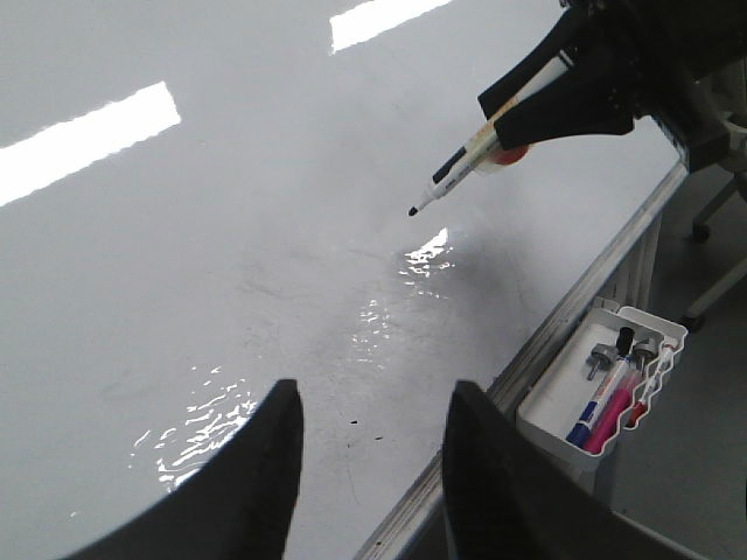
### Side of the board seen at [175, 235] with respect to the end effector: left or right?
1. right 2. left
2

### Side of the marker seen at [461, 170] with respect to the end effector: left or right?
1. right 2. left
1

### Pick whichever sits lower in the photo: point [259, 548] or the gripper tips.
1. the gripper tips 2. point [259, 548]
2

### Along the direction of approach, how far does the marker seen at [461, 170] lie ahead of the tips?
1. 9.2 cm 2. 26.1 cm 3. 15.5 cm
2

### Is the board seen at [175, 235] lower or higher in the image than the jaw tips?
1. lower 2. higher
2

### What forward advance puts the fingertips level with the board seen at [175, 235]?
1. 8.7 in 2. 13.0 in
1

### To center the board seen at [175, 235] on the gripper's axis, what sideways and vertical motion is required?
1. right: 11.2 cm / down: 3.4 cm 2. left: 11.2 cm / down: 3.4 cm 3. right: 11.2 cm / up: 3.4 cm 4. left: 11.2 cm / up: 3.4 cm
2

